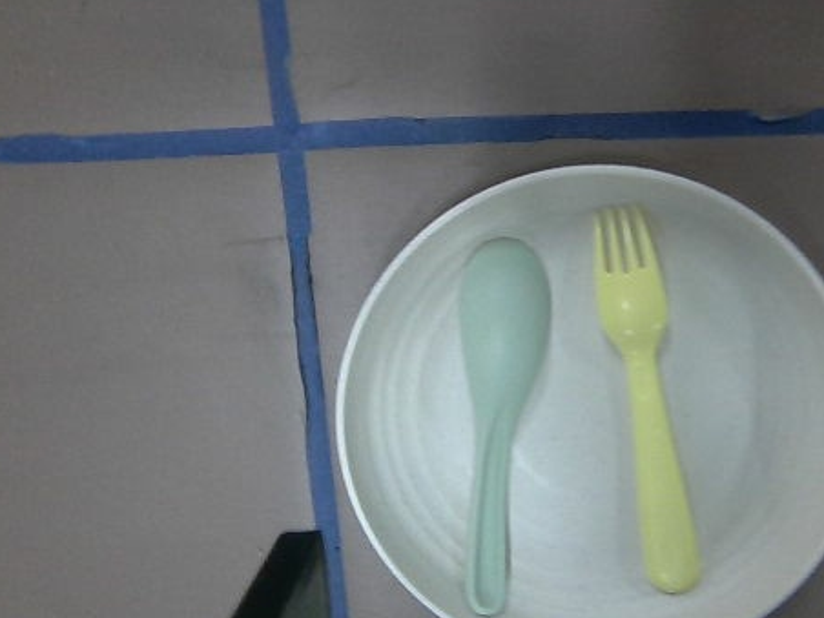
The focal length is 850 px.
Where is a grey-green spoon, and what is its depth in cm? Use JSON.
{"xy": [502, 285], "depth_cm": 32.6}
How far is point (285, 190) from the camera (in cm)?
32.2
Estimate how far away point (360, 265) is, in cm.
33.1
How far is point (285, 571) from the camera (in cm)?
12.7
